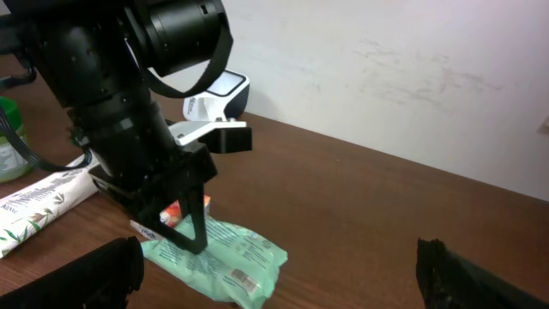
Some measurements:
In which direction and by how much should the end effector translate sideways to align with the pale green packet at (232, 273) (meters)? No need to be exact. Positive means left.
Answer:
0.04
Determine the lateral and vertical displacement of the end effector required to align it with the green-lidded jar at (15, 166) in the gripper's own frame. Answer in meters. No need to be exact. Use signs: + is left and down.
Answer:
(0.30, 0.08)
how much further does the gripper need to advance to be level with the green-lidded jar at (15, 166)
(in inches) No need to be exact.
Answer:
8
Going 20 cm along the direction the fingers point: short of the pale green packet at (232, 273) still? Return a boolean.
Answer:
false
